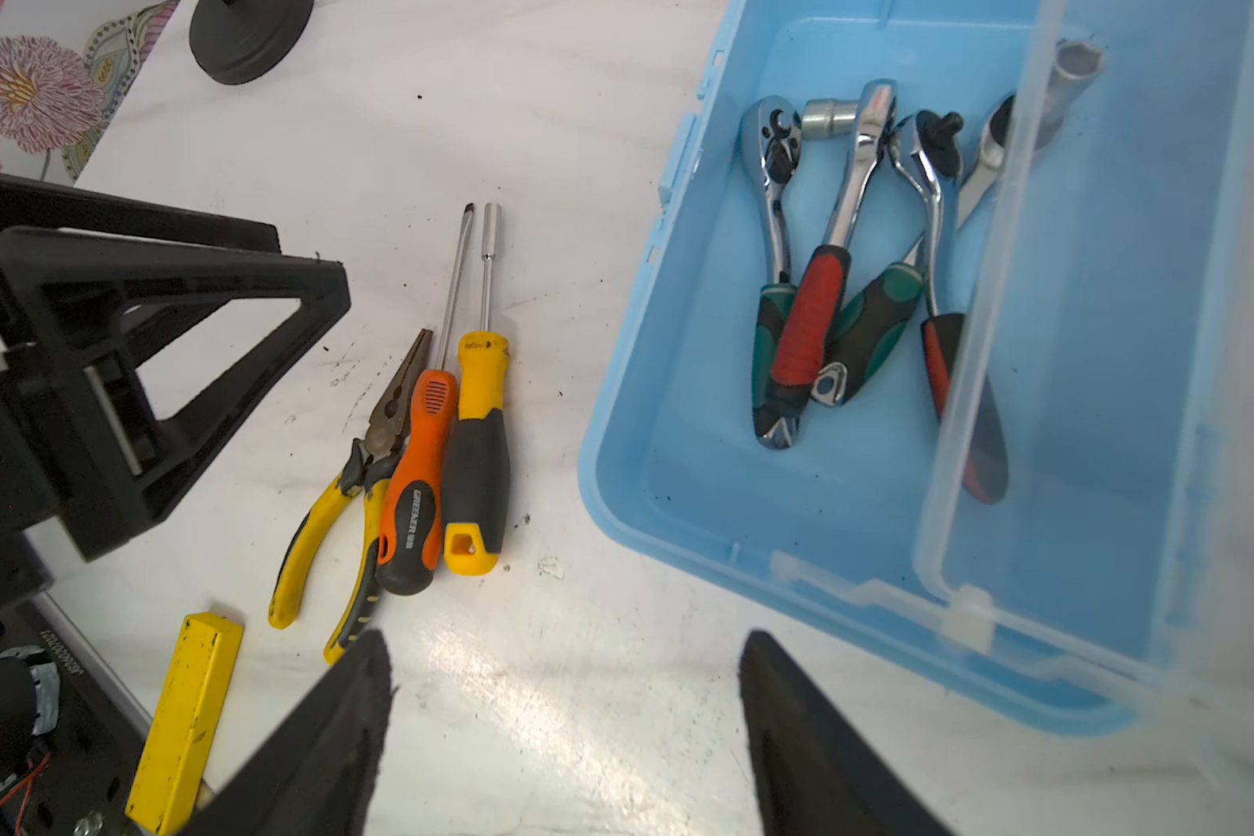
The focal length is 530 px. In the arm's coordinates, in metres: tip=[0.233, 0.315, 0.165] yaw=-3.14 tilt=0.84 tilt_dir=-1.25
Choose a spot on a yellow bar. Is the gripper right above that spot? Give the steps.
Yellow bar: at (170, 772)
Where the gripper would land: (667, 597)
Offset right in the picture ≈ -0.253 m
Offset up in the picture ≈ -0.083 m
Picture right, in the arm's axes = (cos(yaw), sin(yaw)) = (cos(-3.14), sin(-3.14)) = (-1.000, -0.002)
Picture up, in the arm's axes = (-sin(yaw), cos(yaw)) = (0.002, -1.000)
Move = offset right · picture right + offset up · picture up = -0.253 · (-1.000, -0.002) + (-0.083) · (0.002, -1.000) = (0.253, 0.084) m
New position = tip + move = (0.233, 0.315) + (0.253, 0.084) = (0.486, 0.399) m
Length of the move = √(0.253² + 0.084²) = 0.267 m
Lined up (within 0.02 m)? 0.267 ≥ 0.02, so no
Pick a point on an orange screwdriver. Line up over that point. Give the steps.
Orange screwdriver: at (413, 501)
Where the gripper would land: (667, 597)
Offset right in the picture ≈ -0.110 m
Offset up in the picture ≈ 0.039 m
Picture right, in the arm's axes = (cos(yaw), sin(yaw)) = (cos(-3.14), sin(-3.14)) = (-1.000, -0.002)
Picture up, in the arm's axes = (-sin(yaw), cos(yaw)) = (0.002, -1.000)
Move = offset right · picture right + offset up · picture up = -0.110 · (-1.000, -0.002) + 0.039 · (0.002, -1.000) = (0.110, -0.039) m
New position = tip + move = (0.233, 0.315) + (0.110, -0.039) = (0.343, 0.276) m
Length of the move = √(0.110² + (-0.039)²) = 0.117 m
Lined up already (within 0.02 m)? 0.117 ≥ 0.02, so no
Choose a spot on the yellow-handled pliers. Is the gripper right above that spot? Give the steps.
Yellow-handled pliers: at (376, 449)
Where the gripper would land: (667, 597)
Offset right in the picture ≈ -0.146 m
Offset up in the picture ≈ 0.066 m
Picture right, in the arm's axes = (cos(yaw), sin(yaw)) = (cos(-3.14), sin(-3.14)) = (-1.000, -0.002)
Picture up, in the arm's axes = (-sin(yaw), cos(yaw)) = (0.002, -1.000)
Move = offset right · picture right + offset up · picture up = -0.146 · (-1.000, -0.002) + 0.066 · (0.002, -1.000) = (0.146, -0.066) m
New position = tip + move = (0.233, 0.315) + (0.146, -0.066) = (0.379, 0.249) m
Length of the move = √(0.146² + (-0.066)²) = 0.160 m
Lined up (within 0.02 m)? 0.160 ≥ 0.02, so no
